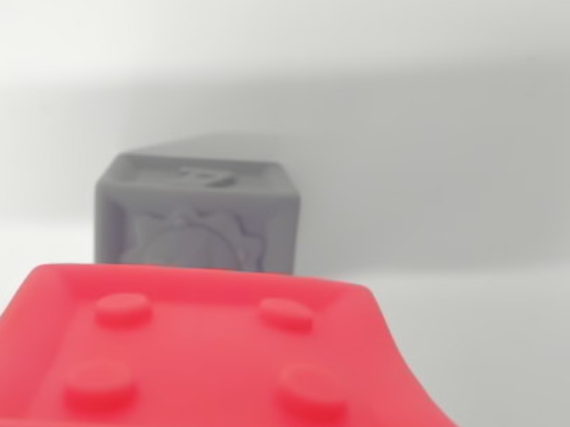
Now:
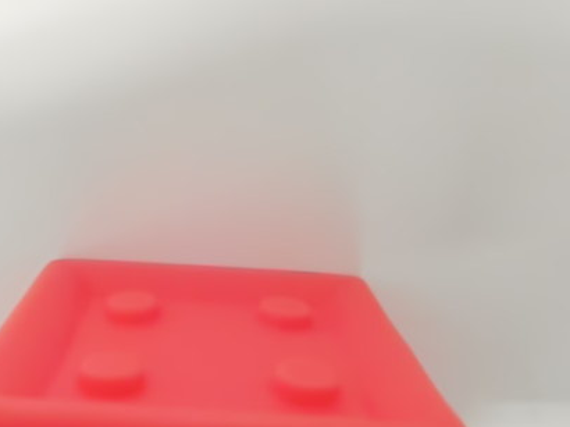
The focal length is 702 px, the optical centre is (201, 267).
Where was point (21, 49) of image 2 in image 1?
out of view
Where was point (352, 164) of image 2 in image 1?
out of view
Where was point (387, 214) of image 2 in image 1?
out of view
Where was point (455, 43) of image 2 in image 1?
out of view
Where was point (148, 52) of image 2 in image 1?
out of view
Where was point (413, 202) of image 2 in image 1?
out of view
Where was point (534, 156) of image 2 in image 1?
out of view
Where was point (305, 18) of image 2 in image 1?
out of view
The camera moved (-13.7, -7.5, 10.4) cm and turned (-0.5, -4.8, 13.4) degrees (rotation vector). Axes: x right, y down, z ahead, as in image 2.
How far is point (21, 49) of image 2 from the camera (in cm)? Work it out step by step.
In image 1: out of view, so can't triangulate
Estimated depth ≈ 11.1 cm
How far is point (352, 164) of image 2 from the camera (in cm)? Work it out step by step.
In image 1: out of view, so can't triangulate
Estimated depth ≈ 11.6 cm
